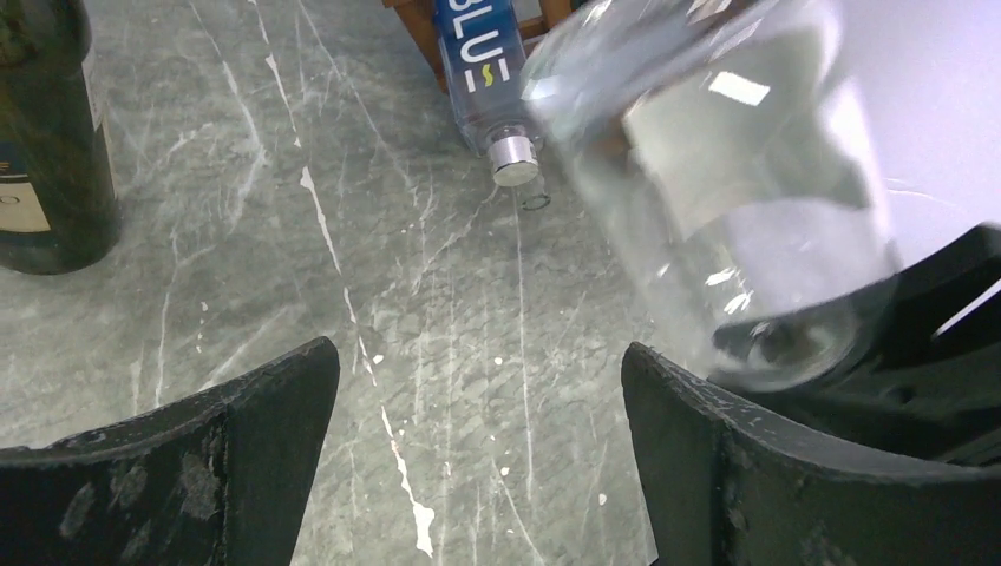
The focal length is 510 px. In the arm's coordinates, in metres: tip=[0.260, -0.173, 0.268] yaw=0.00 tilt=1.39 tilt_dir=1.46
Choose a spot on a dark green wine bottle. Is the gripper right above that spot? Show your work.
Dark green wine bottle: pixel (57, 189)
Going straight down, the gripper lands at: (290, 457)
Error right in the image ≈ -0.149 m
Error up in the image ≈ 0.099 m
Image right, in the arm's axes = (cos(yaw), sin(yaw)) = (cos(0.00), sin(0.00)) = (1.000, 0.000)
Image up, in the arm's axes = (-sin(yaw), cos(yaw)) = (0.000, 1.000)
Move = error right × image right + error up × image up = -0.149 × (1.000, 0.000) + 0.099 × (0.000, 1.000) = (-0.149, 0.099) m
New position = tip + move = (0.260, -0.173) + (-0.149, 0.099) = (0.111, -0.074) m
Distance to move = √((-0.149)² + 0.099²) = 0.179 m
Lined up (within 0.02 m)? 0.179 ≥ 0.02, so no
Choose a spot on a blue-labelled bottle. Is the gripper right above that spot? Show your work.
Blue-labelled bottle: pixel (481, 46)
Going straight down, the gripper lands at: (290, 457)
Error right in the image ≈ 0.046 m
Error up in the image ≈ 0.263 m
Image right, in the arm's axes = (cos(yaw), sin(yaw)) = (cos(0.00), sin(0.00)) = (1.000, 0.000)
Image up, in the arm's axes = (-sin(yaw), cos(yaw)) = (0.000, 1.000)
Move = error right × image right + error up × image up = 0.046 × (1.000, 0.000) + 0.263 × (0.000, 1.000) = (0.046, 0.263) m
New position = tip + move = (0.260, -0.173) + (0.046, 0.263) = (0.306, 0.090) m
Distance to move = √(0.046² + 0.263²) = 0.267 m
Lined up (within 0.02 m)? 0.267 ≥ 0.02, so no
